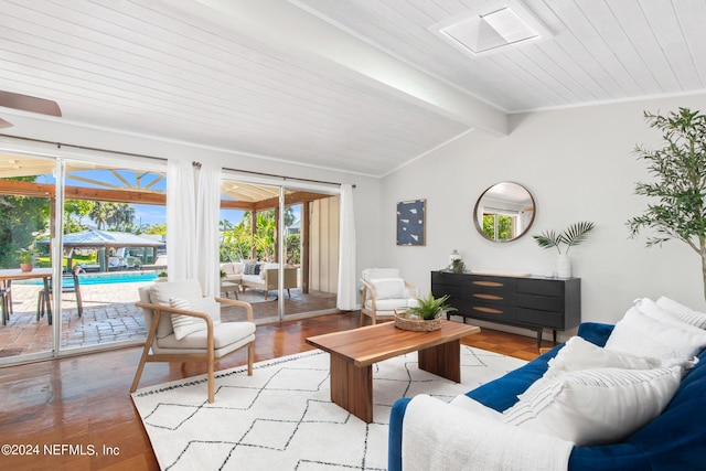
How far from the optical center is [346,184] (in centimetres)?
600

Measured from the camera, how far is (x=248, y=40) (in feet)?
9.26

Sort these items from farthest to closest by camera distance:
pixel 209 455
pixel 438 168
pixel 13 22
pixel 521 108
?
pixel 438 168, pixel 521 108, pixel 13 22, pixel 209 455

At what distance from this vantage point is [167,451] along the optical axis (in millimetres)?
2062

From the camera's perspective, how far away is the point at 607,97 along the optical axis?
153 inches

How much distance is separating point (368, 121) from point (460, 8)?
216cm

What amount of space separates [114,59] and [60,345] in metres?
2.90

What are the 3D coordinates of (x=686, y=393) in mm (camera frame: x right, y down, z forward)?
(926, 438, 1016)

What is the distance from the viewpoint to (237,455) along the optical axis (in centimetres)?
204

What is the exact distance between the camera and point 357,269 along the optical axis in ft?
20.6

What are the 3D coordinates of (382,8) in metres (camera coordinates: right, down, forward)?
(0.20, -1.54, 2.48)

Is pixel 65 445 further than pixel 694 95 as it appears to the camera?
No

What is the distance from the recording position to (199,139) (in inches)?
176

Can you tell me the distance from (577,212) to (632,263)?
0.75m

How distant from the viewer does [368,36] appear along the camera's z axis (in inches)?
113

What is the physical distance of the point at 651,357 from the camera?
1.33m

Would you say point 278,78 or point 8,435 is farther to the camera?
point 278,78

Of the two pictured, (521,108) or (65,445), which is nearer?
(65,445)

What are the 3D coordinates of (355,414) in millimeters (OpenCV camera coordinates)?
(19, 1210, 2479)

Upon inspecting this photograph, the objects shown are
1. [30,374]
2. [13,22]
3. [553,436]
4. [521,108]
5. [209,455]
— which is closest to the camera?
[553,436]

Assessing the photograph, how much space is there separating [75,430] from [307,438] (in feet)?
4.87

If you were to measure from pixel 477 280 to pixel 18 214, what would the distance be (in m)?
5.02

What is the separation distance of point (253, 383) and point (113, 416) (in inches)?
38.3
